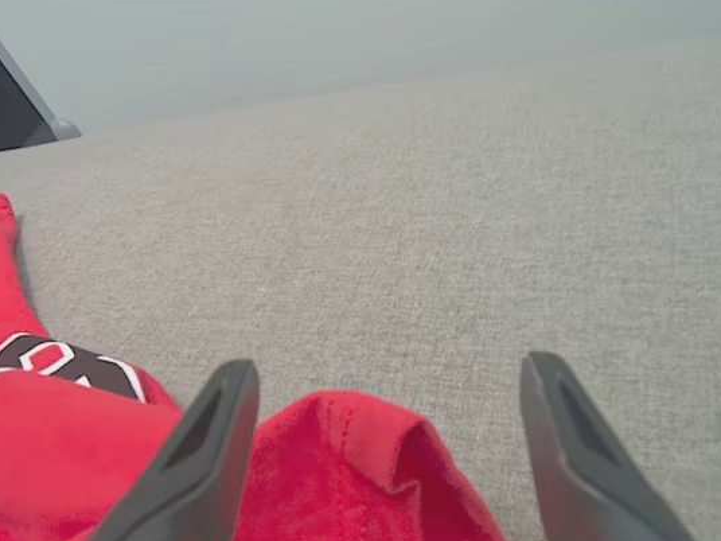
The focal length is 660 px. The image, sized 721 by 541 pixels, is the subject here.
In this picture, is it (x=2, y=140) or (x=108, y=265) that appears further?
(x=2, y=140)

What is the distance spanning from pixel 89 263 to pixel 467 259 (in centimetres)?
18.7

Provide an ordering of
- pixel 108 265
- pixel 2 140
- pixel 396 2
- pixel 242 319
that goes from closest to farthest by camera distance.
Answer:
pixel 242 319 → pixel 108 265 → pixel 396 2 → pixel 2 140

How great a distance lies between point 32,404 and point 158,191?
20.6 cm

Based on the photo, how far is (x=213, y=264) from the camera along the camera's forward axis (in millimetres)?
279

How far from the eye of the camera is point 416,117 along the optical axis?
329mm

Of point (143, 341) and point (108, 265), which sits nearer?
point (143, 341)

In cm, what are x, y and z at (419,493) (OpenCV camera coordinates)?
(1.1, 4.2, 12.2)

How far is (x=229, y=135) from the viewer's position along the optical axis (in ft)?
1.28

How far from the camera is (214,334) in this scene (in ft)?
0.81

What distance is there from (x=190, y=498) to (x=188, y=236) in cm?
23.8

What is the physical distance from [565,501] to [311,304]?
16.3 centimetres

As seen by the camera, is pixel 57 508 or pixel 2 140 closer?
pixel 57 508

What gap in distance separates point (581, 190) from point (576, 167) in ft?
0.05

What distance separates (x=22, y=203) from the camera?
0.41 meters

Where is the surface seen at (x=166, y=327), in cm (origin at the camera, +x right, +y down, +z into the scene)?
(-7.6, 2.3, 25.8)

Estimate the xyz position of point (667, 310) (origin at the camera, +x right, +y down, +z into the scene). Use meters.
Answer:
(0.087, 0.011, 0.185)

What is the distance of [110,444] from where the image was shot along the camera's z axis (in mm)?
154

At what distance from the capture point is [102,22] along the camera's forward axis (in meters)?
0.80

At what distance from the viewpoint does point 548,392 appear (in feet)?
0.31

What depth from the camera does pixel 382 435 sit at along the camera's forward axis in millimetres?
116

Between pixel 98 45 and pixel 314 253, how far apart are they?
0.69 m

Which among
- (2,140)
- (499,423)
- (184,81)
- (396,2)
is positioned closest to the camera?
(499,423)
